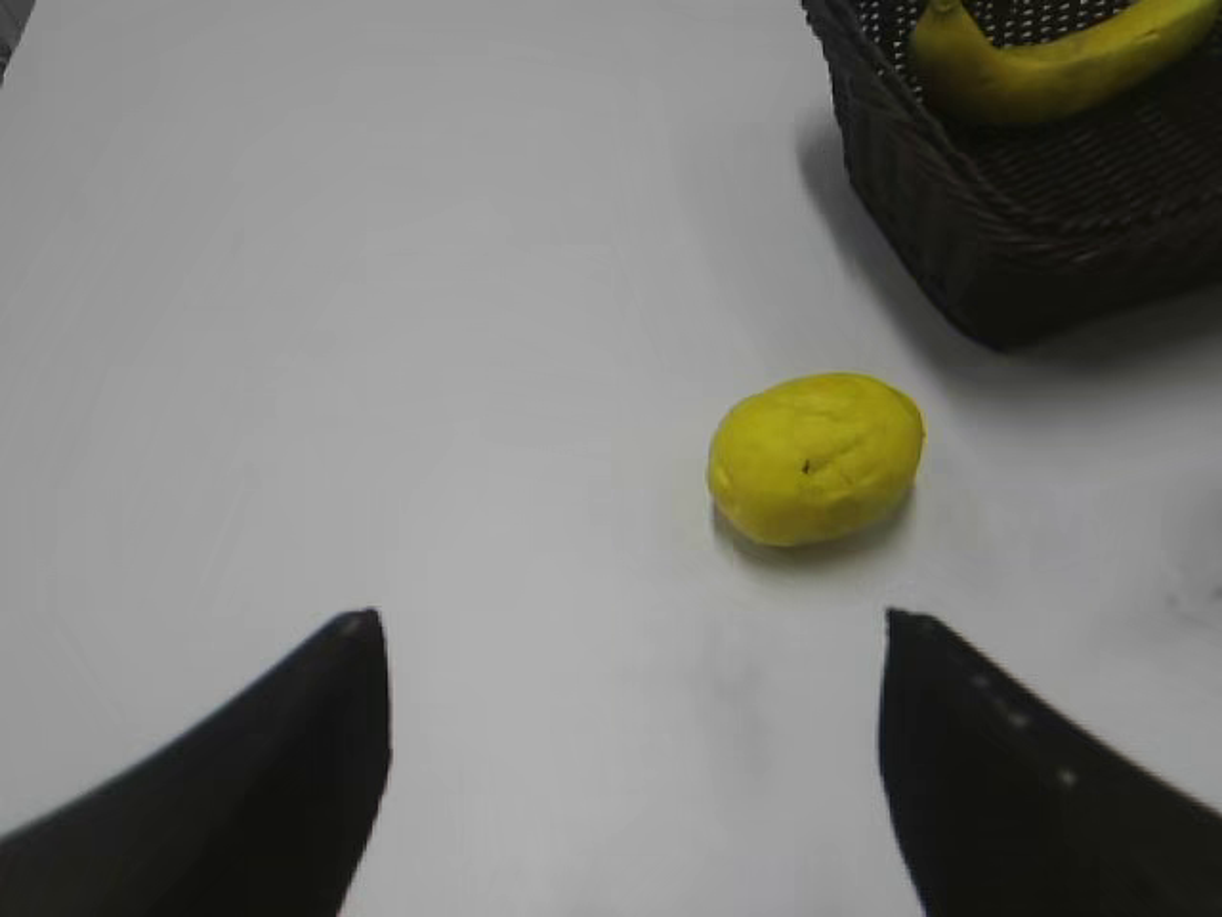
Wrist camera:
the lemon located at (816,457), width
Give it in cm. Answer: 8.1
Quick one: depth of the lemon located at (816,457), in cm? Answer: 33.3
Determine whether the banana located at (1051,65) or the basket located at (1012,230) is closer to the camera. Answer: basket
